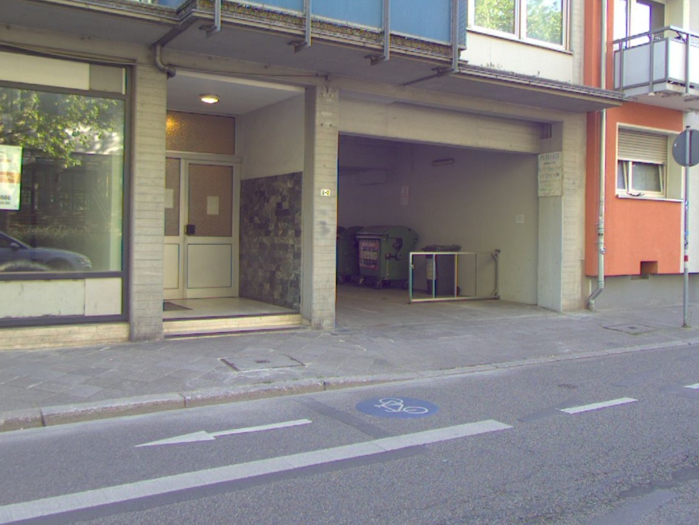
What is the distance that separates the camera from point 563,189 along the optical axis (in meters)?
12.4

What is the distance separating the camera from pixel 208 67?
841 cm

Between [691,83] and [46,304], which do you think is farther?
[691,83]

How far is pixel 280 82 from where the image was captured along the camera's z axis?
931 centimetres

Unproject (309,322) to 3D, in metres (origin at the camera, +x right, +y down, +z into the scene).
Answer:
(-0.58, 0.82, 9.50)

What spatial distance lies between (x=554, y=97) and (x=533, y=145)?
1322mm

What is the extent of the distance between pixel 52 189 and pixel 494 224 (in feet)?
29.0

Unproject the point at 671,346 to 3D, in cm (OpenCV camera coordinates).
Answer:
(442, 110, 946)

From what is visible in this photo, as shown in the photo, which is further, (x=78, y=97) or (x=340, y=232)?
(x=340, y=232)

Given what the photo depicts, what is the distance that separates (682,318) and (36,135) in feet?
38.6

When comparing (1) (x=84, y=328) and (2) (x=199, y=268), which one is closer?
(1) (x=84, y=328)

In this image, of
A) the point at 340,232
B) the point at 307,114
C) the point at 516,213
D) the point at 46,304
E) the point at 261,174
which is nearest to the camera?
the point at 46,304

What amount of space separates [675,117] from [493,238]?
4.41m

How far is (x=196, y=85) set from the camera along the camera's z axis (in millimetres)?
9342

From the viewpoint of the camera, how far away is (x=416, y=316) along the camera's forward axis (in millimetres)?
10564

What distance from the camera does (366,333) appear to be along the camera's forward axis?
9.13 m

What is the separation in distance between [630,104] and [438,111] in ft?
14.3

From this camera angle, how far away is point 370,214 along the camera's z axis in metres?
17.4

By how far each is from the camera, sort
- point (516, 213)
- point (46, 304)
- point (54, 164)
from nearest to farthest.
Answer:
point (46, 304) → point (54, 164) → point (516, 213)

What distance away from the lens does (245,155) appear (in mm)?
11072

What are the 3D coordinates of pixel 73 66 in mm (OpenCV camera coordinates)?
(-3280, -2232, 7571)

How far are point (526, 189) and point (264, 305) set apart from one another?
607 centimetres

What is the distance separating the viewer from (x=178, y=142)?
35.4 feet
